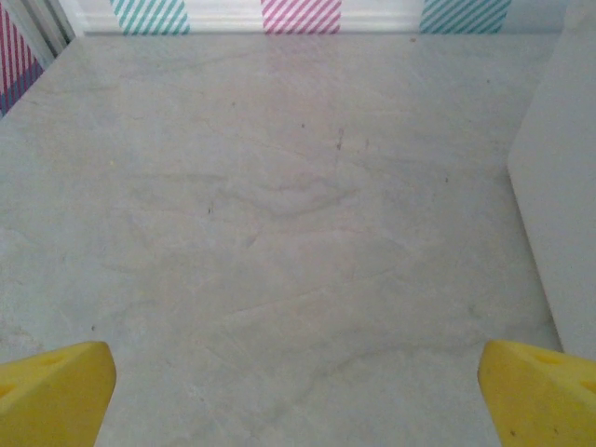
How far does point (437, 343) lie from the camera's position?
19.6 cm

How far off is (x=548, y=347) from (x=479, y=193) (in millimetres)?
110

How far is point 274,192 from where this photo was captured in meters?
0.266

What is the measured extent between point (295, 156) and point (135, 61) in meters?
0.233

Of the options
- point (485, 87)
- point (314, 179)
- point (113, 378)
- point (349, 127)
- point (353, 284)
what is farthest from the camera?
point (485, 87)

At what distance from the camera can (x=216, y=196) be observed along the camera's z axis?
26.7 cm

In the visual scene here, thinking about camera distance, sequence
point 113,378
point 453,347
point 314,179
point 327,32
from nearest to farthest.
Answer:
point 113,378 → point 453,347 → point 314,179 → point 327,32

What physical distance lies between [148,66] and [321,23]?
0.642ft

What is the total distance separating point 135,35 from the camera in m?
0.440

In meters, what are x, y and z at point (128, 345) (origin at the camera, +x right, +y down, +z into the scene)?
(-0.091, 0.067, 0.202)

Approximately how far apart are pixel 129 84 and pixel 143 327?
26.4 centimetres

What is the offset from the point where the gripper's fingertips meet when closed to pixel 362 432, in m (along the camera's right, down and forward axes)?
(0.032, 0.063, 0.079)

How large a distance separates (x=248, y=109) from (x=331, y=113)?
0.246ft

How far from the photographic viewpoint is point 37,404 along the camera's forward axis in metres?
0.067

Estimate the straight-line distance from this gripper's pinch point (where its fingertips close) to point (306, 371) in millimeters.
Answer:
106

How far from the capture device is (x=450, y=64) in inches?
14.09

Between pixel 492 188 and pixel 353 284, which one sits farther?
pixel 492 188

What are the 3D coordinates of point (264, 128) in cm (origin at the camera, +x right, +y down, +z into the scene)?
(-2.4, -8.2, 31.1)

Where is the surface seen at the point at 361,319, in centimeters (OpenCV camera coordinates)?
(3.9, 5.4, 20.6)

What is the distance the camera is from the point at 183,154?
296 mm

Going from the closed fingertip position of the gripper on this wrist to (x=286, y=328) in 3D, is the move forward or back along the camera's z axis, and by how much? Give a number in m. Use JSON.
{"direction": "forward", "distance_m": 0.112}

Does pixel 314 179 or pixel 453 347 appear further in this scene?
pixel 314 179

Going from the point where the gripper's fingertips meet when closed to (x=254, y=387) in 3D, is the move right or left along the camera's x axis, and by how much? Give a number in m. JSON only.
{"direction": "left", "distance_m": 0.020}

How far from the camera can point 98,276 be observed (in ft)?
0.754

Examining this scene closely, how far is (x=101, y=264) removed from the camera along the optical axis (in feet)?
0.772

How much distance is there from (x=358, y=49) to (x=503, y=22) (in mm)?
163

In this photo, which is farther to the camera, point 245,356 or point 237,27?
point 237,27
